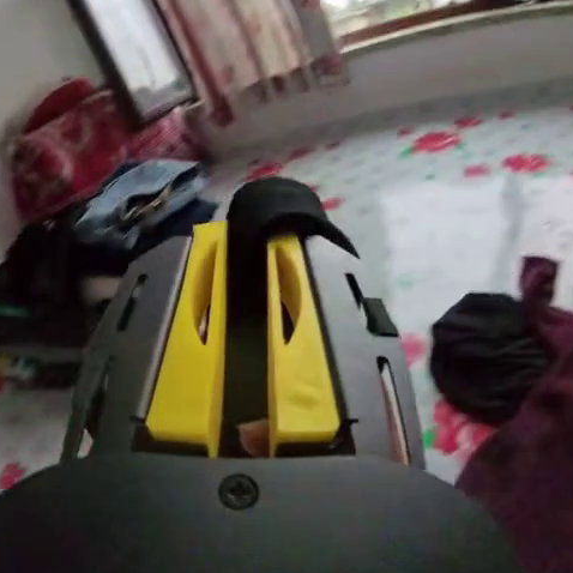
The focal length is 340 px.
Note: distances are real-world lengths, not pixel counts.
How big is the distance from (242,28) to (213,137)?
0.726 meters

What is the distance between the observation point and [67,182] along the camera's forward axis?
1379mm

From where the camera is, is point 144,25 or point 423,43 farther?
point 144,25

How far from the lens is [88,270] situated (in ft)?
2.280

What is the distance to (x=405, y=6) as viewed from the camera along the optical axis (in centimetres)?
135.8

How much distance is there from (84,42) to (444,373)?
2.401 metres

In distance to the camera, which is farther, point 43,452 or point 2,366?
point 2,366

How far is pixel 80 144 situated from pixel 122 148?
0.851 feet

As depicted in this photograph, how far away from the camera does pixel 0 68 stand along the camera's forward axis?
46.47 inches

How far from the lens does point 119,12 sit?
144.3cm

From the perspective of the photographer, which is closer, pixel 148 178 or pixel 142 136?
pixel 148 178

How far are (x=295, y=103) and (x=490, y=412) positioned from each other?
1.714 metres

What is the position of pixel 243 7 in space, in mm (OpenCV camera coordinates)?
(-166, -1400, 1326)

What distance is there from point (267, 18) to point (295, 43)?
0.200m

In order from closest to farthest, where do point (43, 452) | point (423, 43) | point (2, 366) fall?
point (43, 452) < point (2, 366) < point (423, 43)

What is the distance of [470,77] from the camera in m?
1.332

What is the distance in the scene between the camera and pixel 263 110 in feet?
5.747

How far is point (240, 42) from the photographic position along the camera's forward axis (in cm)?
147.9

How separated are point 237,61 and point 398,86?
2.878 ft

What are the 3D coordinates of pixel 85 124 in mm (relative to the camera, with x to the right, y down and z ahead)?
(-1059, -848, 1439)

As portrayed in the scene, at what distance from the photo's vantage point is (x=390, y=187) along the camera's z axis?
3.689ft

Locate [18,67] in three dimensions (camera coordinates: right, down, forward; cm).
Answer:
(-152.3, -122.9, 125.6)

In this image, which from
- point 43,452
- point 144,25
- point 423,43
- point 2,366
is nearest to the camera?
point 43,452
